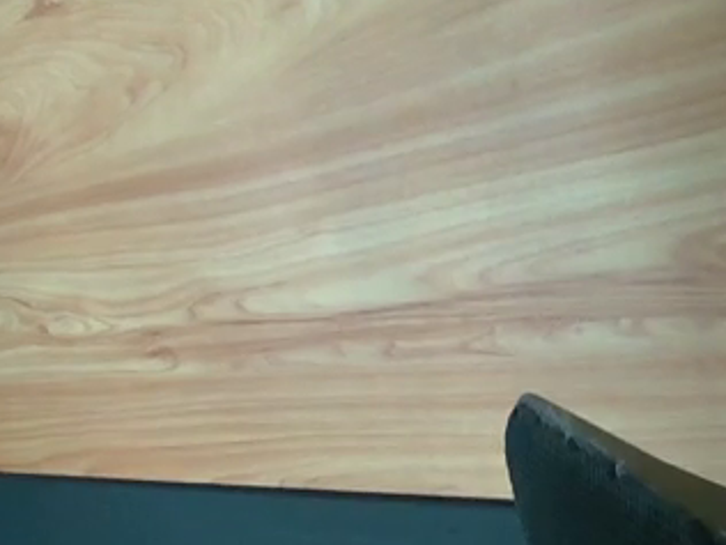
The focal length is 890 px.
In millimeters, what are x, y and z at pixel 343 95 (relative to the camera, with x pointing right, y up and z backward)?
(-7, 54, -278)

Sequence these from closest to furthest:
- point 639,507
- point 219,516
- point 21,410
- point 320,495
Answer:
1. point 639,507
2. point 320,495
3. point 219,516
4. point 21,410

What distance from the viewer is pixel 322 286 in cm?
30.5

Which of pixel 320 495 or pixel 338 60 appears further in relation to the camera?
pixel 320 495

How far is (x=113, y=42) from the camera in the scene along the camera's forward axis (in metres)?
0.315

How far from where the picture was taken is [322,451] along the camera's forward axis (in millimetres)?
329

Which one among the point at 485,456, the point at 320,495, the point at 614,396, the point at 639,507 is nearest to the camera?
the point at 639,507

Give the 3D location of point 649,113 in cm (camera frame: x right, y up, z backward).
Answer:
(7.2, 4.0, -23.7)

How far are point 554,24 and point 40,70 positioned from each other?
7.90 inches

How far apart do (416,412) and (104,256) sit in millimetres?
143

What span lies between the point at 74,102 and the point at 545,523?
0.865 ft

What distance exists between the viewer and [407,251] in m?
0.284

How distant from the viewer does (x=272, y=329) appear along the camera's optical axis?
1.054 feet

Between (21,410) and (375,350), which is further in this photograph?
(21,410)

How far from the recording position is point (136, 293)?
1.149 feet

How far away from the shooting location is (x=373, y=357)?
30.4 centimetres

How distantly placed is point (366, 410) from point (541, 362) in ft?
0.221

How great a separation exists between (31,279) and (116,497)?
107 mm

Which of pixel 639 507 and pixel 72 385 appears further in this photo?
pixel 72 385

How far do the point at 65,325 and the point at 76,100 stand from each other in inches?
4.06

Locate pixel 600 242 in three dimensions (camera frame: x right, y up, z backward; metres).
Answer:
(0.064, 0.008, -0.254)

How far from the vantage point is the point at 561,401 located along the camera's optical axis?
0.903 feet

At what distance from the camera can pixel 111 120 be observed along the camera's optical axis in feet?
1.076
